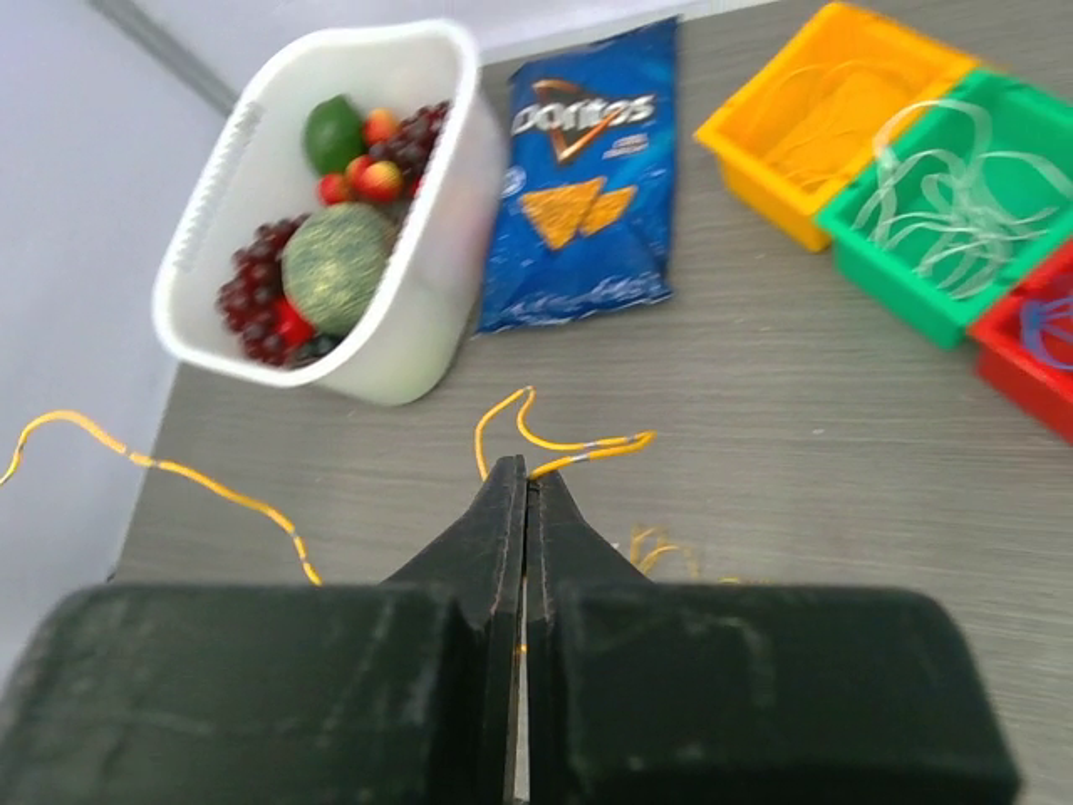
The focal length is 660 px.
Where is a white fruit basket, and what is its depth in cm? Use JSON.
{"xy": [404, 67], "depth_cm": 62.6}
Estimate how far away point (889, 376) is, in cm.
46.2
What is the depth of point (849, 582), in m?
0.435
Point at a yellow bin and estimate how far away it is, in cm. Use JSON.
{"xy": [792, 135], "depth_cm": 54.4}
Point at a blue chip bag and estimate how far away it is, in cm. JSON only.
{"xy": [579, 250], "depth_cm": 57.2}
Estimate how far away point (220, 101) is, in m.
0.896
